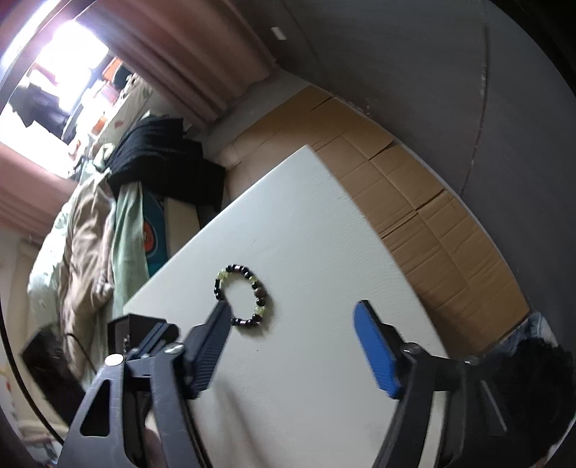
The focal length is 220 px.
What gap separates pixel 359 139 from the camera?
2.385ft

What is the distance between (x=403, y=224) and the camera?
0.573 meters

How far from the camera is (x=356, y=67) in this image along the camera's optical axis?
51.2cm

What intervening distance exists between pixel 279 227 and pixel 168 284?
7.44 inches

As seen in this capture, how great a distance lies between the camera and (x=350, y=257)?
0.550 feet

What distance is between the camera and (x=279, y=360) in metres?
0.171

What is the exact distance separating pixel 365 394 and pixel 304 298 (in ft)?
0.303

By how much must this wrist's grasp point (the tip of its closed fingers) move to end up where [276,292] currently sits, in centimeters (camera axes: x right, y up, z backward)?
(-1.4, -0.2, -6.3)

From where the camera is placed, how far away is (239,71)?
3.465 feet

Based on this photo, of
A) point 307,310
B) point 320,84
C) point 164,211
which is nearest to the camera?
point 307,310

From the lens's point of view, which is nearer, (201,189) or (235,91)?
(201,189)

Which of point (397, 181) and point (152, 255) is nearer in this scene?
point (152, 255)

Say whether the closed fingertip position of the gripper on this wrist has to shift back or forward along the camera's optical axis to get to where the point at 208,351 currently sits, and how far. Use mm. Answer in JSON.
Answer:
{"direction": "back", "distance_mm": 51}

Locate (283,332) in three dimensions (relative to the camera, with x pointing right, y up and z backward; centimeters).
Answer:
(-0.7, -7.1, -17.7)

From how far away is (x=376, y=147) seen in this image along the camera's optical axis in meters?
0.683

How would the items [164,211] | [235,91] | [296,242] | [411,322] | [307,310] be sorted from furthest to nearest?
[235,91]
[164,211]
[296,242]
[307,310]
[411,322]

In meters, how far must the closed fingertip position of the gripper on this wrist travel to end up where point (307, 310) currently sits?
0.048

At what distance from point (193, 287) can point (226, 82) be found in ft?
4.632

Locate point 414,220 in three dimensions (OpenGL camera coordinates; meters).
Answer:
(0.350, 0.079, -0.559)

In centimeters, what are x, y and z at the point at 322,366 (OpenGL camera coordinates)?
(2.4, -9.1, -15.3)

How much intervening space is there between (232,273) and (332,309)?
111 millimetres

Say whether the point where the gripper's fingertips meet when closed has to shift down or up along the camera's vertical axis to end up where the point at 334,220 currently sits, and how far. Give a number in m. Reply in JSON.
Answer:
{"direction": "up", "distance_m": 0.060}

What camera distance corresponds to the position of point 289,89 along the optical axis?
1051 mm

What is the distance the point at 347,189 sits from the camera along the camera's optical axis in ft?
2.267

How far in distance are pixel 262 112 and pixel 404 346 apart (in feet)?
4.285

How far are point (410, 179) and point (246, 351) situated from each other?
2.149 feet
